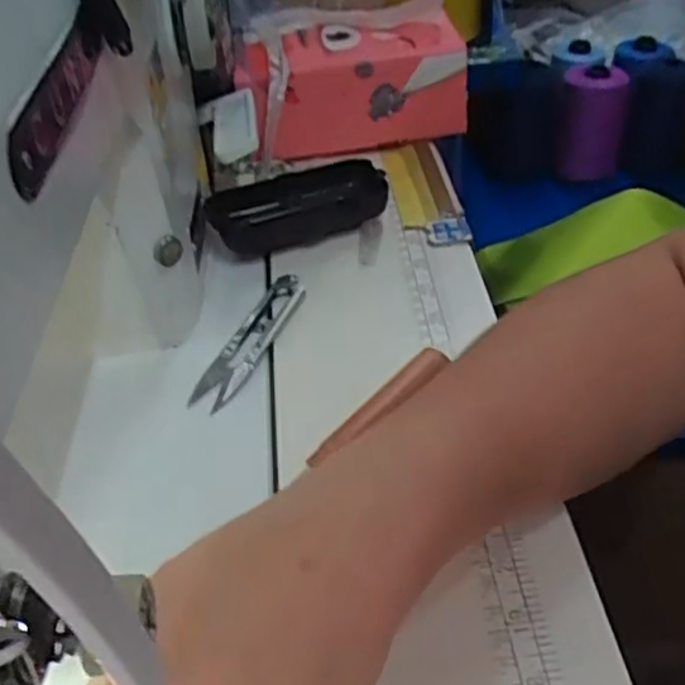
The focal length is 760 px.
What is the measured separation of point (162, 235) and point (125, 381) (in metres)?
0.090

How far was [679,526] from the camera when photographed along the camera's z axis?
0.622 meters

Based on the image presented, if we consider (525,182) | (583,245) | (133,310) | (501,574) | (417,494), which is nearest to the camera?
(417,494)

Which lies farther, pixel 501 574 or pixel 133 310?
pixel 133 310

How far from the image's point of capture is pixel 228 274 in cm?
46.0

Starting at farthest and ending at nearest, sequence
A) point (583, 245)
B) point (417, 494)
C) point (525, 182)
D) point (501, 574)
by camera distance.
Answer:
point (525, 182), point (583, 245), point (501, 574), point (417, 494)

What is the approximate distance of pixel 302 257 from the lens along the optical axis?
1.524 ft

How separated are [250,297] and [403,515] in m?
0.234

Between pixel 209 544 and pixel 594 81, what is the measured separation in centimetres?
73.6

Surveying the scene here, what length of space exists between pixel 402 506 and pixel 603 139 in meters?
0.684

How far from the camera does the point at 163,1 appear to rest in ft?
1.308

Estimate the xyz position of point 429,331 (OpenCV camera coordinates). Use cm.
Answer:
(4.6, -0.6, 40.4)

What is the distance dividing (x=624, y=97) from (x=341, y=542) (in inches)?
29.41

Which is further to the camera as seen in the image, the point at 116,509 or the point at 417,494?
the point at 116,509

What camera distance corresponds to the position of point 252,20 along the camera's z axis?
54.5cm

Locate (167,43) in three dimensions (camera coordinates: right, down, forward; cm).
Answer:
(-9.0, -15.4, 39.8)

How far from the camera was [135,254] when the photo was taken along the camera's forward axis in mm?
367

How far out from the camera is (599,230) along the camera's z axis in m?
0.692

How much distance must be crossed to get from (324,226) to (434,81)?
138 millimetres

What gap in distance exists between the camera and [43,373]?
0.399m

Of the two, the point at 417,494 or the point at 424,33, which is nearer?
the point at 417,494

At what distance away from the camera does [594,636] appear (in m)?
0.273

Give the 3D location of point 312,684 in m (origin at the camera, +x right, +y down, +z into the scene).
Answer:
(-0.008, 0.095, 0.210)
